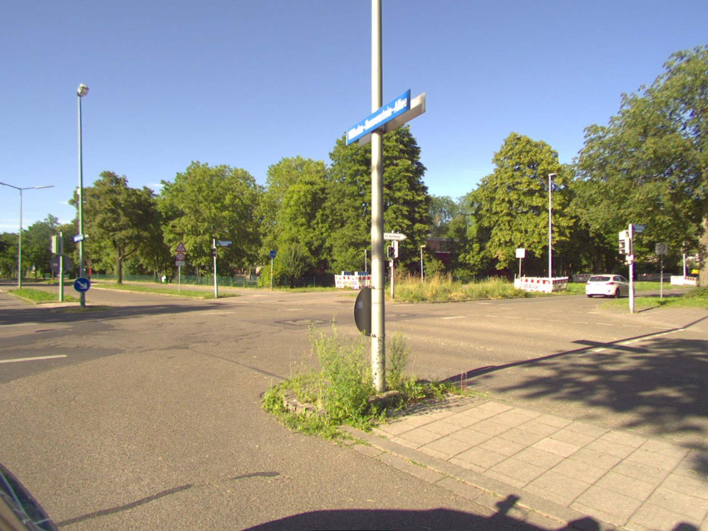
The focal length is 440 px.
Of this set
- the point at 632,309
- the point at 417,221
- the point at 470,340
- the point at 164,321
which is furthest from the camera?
the point at 417,221

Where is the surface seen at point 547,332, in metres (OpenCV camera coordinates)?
(4.96, 1.66, 11.26)

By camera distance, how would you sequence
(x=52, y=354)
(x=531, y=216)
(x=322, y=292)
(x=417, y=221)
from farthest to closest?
(x=531, y=216), (x=417, y=221), (x=322, y=292), (x=52, y=354)

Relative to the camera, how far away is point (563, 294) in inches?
1278

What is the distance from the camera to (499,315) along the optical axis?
17.3 meters

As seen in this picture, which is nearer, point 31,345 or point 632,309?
point 31,345

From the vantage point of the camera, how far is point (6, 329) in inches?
478

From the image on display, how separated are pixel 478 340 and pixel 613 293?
21682 mm

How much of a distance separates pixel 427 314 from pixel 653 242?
1096 cm

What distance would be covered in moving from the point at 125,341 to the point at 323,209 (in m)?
37.7

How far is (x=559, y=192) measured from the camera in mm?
54870

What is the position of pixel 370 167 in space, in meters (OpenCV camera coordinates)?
(0.20, -1.10, 5.14)

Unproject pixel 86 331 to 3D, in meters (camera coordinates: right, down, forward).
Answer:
(-6.78, 1.63, 11.26)

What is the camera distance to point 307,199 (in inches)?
1824

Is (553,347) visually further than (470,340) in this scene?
No

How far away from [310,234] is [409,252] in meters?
10.8

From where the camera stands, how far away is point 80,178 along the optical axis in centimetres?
1810

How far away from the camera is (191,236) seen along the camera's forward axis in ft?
144

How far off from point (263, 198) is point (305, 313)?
49.9 metres

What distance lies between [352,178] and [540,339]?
36441 millimetres

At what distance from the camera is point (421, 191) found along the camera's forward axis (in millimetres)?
49509

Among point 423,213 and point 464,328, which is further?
point 423,213

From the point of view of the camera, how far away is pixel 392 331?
11087 mm
